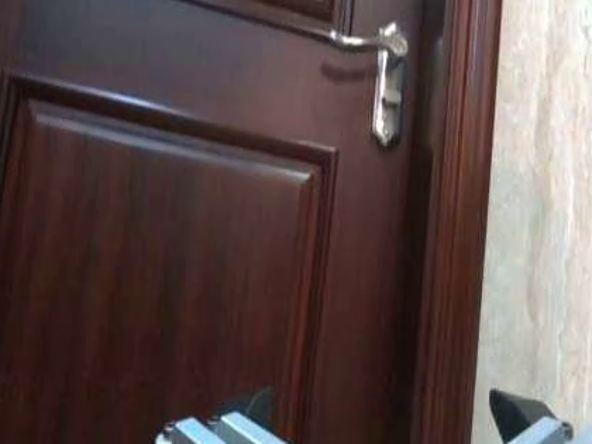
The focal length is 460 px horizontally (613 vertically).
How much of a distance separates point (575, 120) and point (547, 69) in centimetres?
6.9

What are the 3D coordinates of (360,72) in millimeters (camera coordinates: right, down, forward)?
(101, -171, 699)

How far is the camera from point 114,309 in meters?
0.64

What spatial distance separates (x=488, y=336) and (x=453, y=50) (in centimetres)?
29.3

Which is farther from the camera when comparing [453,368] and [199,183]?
[199,183]

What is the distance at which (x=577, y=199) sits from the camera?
60.2 centimetres

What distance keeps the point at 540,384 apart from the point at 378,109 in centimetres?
37.5

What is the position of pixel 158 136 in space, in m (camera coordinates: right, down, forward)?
(-0.185, -0.088, 0.664)

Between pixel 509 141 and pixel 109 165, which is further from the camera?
pixel 109 165

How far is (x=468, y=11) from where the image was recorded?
0.60 metres

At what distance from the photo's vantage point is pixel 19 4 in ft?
2.18

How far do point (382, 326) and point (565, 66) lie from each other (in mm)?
391

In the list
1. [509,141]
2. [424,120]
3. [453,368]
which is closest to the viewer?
[453,368]

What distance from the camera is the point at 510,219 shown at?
0.59 meters

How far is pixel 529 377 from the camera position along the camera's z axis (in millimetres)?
568

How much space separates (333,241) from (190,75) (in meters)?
0.27

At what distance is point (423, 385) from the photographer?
550 mm

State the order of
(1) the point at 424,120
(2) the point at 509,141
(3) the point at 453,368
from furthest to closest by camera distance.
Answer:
1. (1) the point at 424,120
2. (2) the point at 509,141
3. (3) the point at 453,368

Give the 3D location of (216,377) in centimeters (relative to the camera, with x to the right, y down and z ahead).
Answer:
(-10.6, 15.9, 63.7)

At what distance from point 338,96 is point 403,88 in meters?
0.10

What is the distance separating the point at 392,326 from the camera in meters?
0.65

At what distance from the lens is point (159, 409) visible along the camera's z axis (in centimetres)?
62.7
